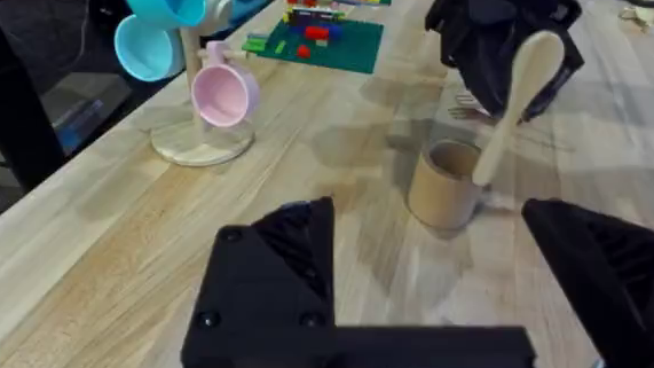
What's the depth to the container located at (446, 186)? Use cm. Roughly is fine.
33
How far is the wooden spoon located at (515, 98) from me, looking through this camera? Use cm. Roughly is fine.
26
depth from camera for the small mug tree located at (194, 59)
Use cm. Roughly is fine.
37
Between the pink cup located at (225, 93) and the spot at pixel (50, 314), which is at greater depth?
pink cup located at (225, 93)
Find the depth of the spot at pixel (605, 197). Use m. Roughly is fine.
0.41
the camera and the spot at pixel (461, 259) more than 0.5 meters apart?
no
